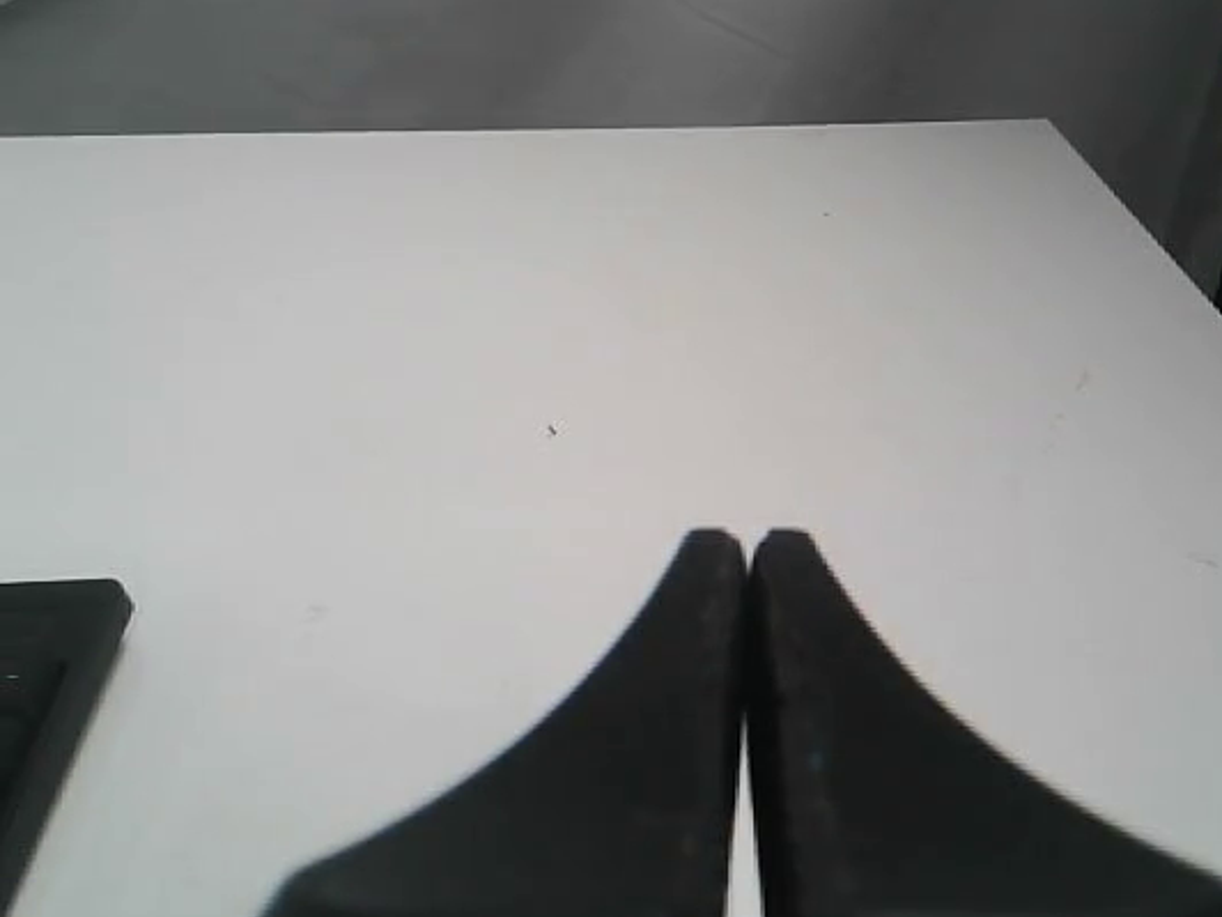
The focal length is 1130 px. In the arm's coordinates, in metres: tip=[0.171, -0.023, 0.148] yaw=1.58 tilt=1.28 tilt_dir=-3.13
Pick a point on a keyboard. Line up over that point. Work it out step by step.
Keyboard: pixel (58, 623)
Where the gripper would land: below the picture
Error right in the picture ≈ -0.176 m
Error up in the picture ≈ 0.124 m
Picture right, in the arm's axes = (cos(yaw), sin(yaw)) = (cos(1.58), sin(1.58)) = (-0.009, 1.000)
Picture up, in the arm's axes = (-sin(yaw), cos(yaw)) = (-1.000, -0.009)
Move = error right × picture right + error up × picture up = -0.176 × (-0.009, 1.000) + 0.124 × (-1.000, -0.009) = (-0.122, -0.177) m
Goal = tip + move = (0.171, -0.023) + (-0.122, -0.177) = (0.049, -0.200) m
Distance to move = √((-0.122)² + (-0.177)²) = 0.215 m
Lined up before the move (within 0.02 m)? 0.215 ≥ 0.02, so no
